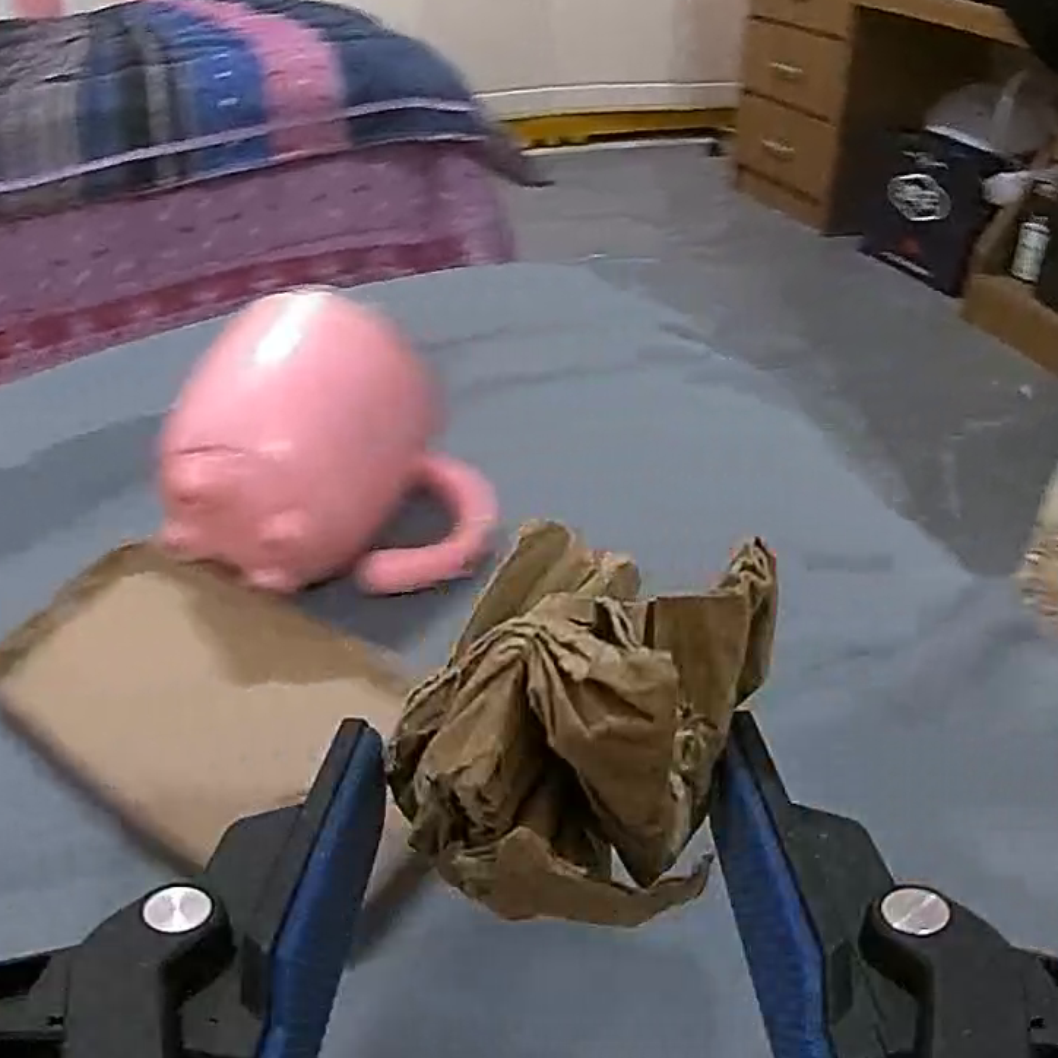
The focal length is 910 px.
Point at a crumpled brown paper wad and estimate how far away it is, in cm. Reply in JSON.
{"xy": [585, 729], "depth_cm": 9.3}
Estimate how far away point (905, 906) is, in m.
0.073
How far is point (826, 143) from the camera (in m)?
1.841
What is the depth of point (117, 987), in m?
0.061
